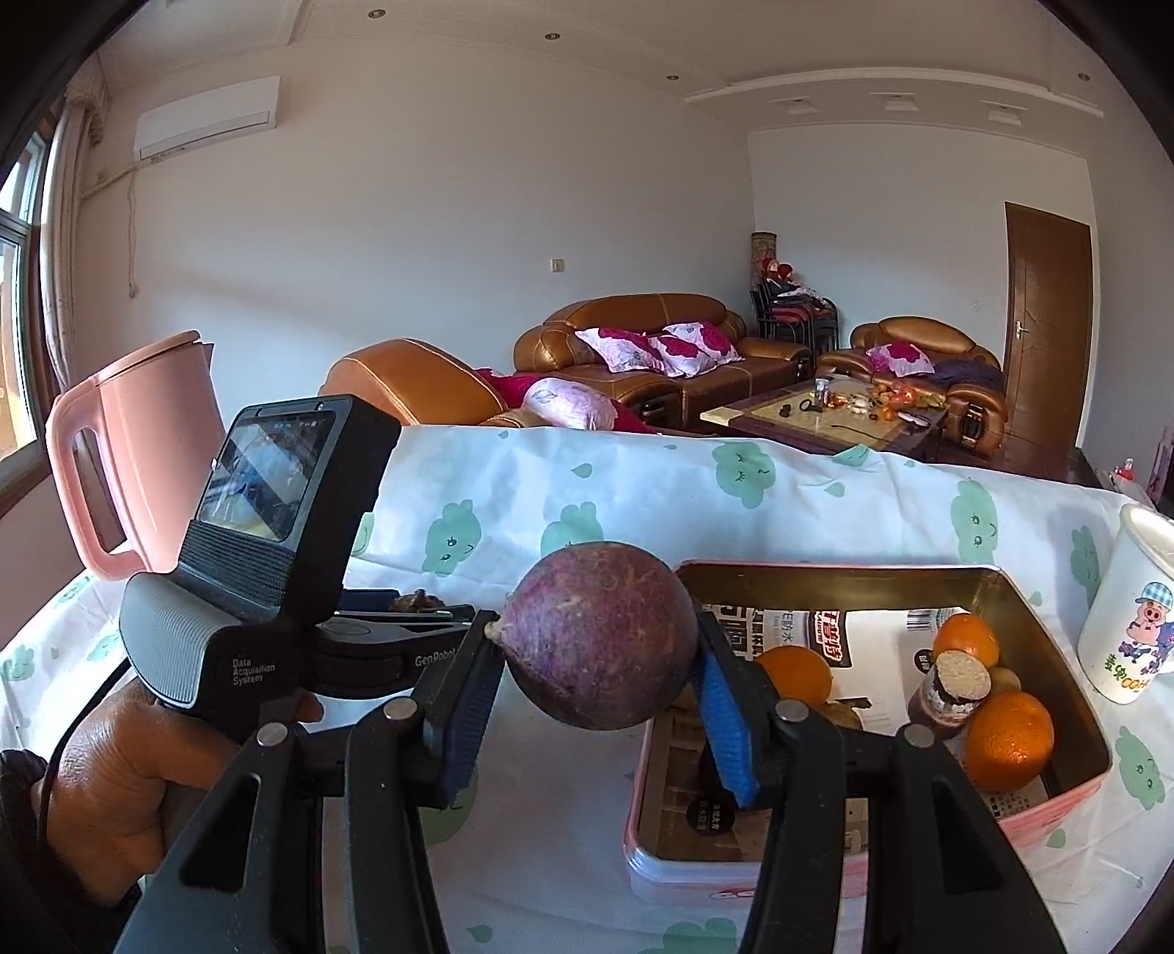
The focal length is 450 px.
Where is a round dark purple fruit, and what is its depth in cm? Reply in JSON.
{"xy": [596, 630], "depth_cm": 9.3}
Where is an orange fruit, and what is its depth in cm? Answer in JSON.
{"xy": [800, 674], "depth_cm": 16.4}
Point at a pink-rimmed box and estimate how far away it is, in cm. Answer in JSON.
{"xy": [723, 588], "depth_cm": 22.3}
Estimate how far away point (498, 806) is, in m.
0.149
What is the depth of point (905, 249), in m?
2.860
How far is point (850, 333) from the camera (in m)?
3.605
